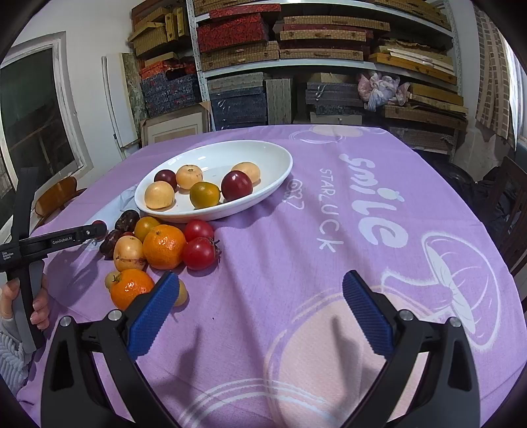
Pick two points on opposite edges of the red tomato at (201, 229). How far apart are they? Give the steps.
Actual span ≈ 3.1 cm
Opposite edges: (183, 232), (212, 228)
Apparent span = √((212 - 183)² + (232 - 228)²) = 29 px
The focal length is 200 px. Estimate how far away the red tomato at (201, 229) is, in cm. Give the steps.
Distance from the camera = focal length · actual span / apparent span = 200 · 3.1 / 29 = 21.4 cm
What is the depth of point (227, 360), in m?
0.121
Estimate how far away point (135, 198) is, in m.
0.261
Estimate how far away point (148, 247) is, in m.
0.178
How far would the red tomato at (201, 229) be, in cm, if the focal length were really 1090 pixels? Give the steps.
Distance from the camera = focal length · actual span / apparent span = 1090 · 3.1 / 29 = 116.5 cm
